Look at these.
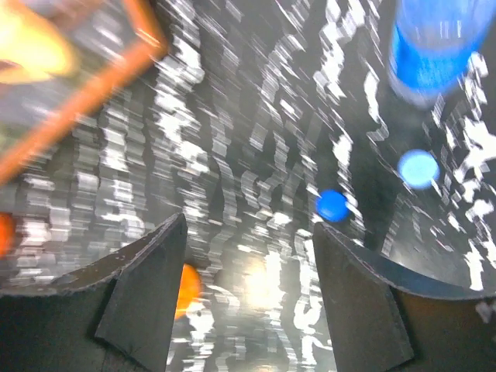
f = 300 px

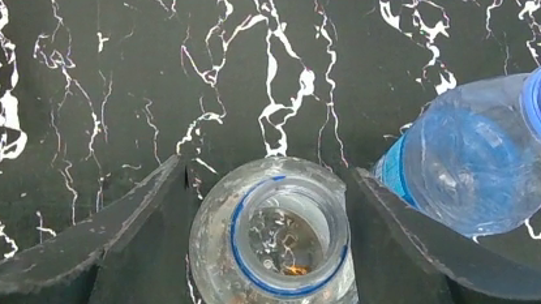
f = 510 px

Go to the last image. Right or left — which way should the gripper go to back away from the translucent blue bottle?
Left.
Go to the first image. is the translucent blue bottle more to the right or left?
Right.
